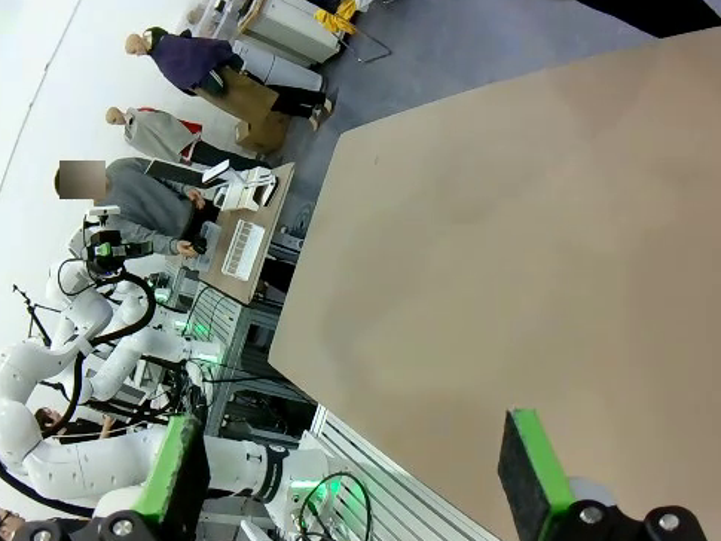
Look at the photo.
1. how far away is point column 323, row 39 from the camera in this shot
387.9 centimeters or so.
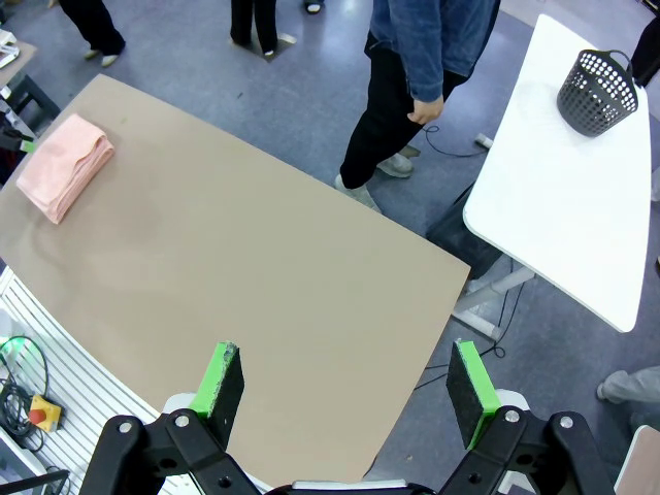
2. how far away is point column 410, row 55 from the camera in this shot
76.0 centimeters or so.
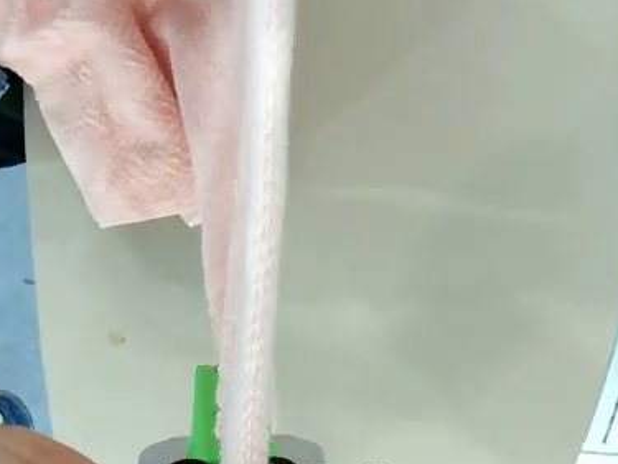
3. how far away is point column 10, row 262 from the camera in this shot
166.5 centimeters or so.
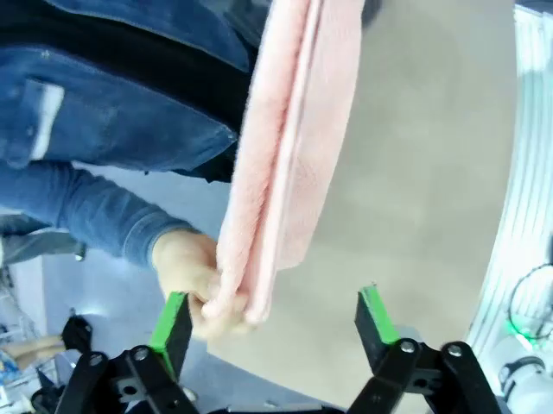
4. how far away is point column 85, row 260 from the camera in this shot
234.1 centimeters or so.
